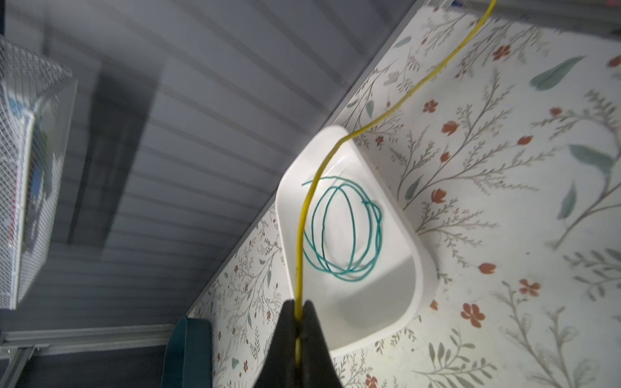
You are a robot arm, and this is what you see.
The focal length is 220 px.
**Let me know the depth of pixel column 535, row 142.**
187 millimeters.

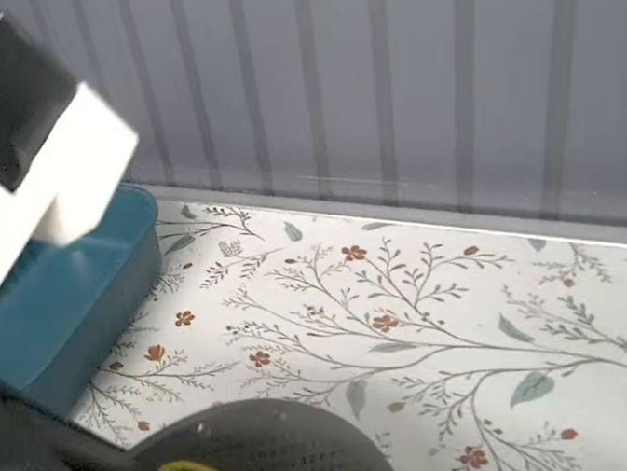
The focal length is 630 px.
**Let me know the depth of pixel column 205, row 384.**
471 millimeters.

